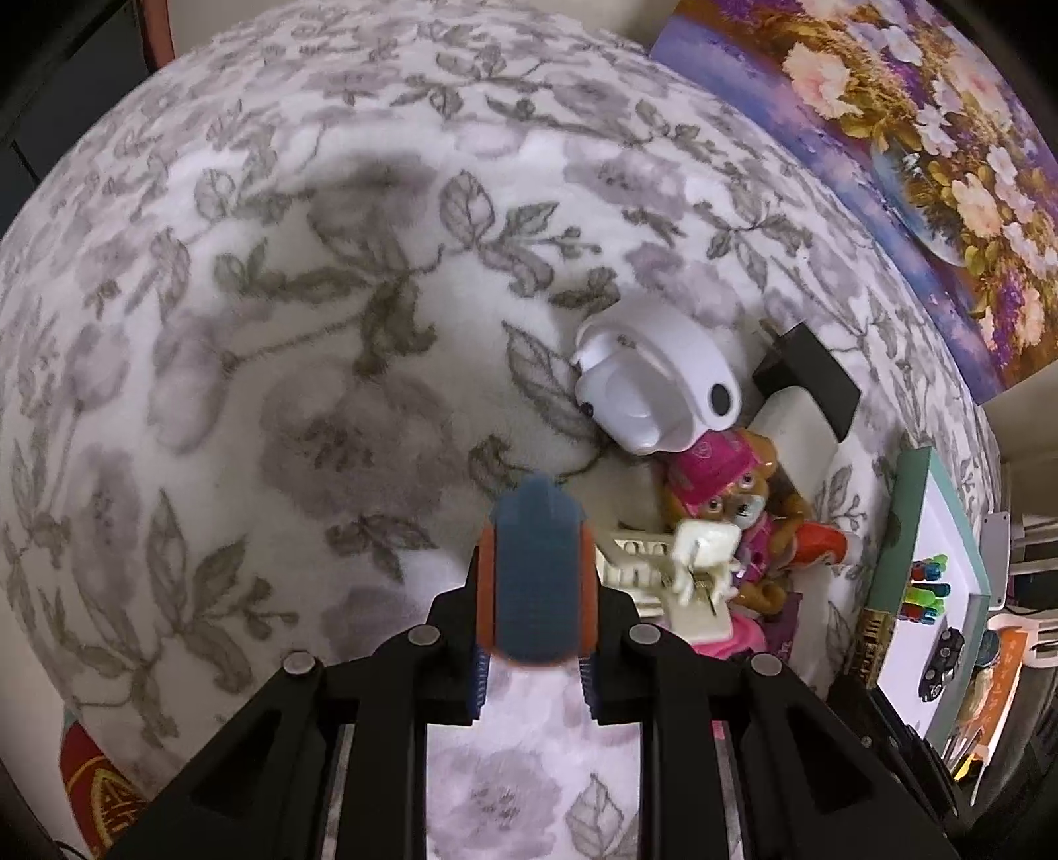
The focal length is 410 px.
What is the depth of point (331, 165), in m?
0.147
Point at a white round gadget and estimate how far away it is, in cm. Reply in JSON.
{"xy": [655, 384], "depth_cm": 12.3}
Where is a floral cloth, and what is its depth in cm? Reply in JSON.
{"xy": [295, 300], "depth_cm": 13.4}
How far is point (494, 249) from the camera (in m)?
0.157
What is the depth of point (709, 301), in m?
0.176
